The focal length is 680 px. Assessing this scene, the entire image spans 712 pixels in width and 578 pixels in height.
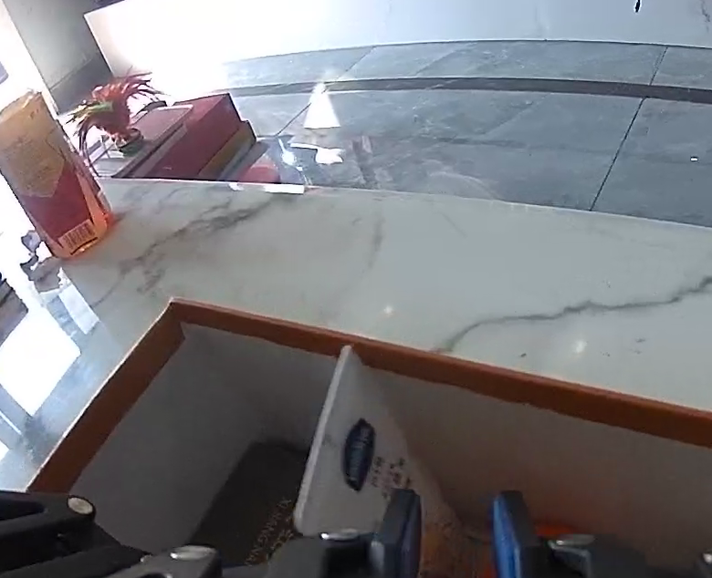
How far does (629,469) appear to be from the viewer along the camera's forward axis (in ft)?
0.557

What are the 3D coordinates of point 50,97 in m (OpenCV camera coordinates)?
(-1.226, -0.769, 2.469)

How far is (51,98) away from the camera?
8.146 feet

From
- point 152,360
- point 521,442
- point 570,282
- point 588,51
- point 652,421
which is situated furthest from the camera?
point 588,51

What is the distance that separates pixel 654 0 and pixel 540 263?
1.225 metres

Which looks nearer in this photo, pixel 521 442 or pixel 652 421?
pixel 652 421

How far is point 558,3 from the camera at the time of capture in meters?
1.427

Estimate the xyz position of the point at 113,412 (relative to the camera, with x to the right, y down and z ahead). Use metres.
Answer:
(-0.088, 0.042, 0.233)

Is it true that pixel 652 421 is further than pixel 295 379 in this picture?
No

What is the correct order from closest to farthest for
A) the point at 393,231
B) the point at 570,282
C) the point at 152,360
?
the point at 152,360, the point at 570,282, the point at 393,231

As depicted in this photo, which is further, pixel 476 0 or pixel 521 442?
pixel 476 0

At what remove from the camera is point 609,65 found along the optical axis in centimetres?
134.7

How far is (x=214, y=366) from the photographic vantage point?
0.264m

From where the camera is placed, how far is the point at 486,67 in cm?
149.5

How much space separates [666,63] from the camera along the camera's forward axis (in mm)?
1292

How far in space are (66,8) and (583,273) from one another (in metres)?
2.645

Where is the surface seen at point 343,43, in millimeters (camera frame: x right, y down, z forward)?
(-49, -686, 1839)

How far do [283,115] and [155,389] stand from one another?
4.865 ft

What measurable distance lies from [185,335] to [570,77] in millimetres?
1295

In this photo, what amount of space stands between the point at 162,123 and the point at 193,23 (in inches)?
51.87

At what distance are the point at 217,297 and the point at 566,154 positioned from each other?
2.868ft

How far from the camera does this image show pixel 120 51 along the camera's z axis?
2363 millimetres

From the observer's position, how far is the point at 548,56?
1.458 meters
